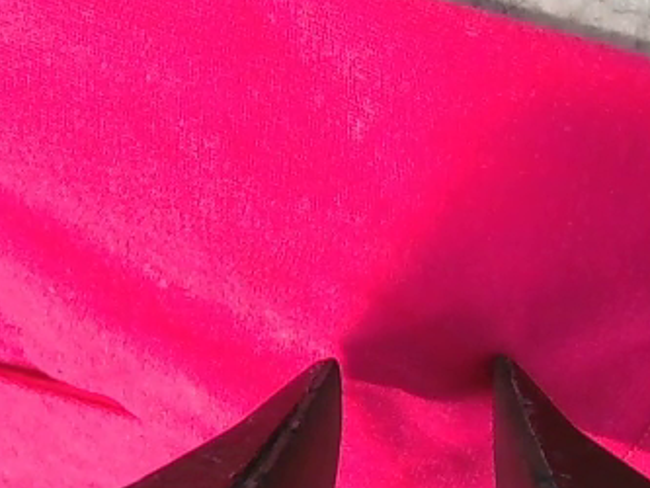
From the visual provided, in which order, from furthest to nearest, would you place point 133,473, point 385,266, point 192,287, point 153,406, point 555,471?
point 133,473
point 153,406
point 192,287
point 385,266
point 555,471

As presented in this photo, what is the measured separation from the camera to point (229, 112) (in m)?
0.125

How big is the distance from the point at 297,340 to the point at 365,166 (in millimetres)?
43

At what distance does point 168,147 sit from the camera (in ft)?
0.432

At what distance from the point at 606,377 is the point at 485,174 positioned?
0.146ft

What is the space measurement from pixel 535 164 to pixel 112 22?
6.8cm

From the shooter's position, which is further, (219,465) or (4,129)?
(4,129)

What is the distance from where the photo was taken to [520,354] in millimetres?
134

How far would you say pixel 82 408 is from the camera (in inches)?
7.32

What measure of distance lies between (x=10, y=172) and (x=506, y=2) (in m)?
0.092

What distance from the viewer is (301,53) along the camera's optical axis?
117 millimetres

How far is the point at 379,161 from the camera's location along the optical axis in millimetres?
121

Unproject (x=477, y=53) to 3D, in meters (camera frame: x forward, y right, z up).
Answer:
(0.107, 0.021, 0.027)

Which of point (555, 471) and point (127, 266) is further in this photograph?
point (127, 266)

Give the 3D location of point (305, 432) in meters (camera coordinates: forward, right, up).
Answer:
(0.115, -0.003, -0.028)

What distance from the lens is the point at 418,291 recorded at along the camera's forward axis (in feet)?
0.435

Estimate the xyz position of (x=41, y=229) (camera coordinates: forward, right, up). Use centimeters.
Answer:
(15.7, -5.3, 0.3)

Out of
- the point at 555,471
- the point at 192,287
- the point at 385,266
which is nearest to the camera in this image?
the point at 555,471

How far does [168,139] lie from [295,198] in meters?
0.022

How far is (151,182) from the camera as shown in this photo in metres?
0.136

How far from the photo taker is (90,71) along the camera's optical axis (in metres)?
0.128

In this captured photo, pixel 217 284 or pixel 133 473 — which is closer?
pixel 217 284

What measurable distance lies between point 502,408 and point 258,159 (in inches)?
2.23
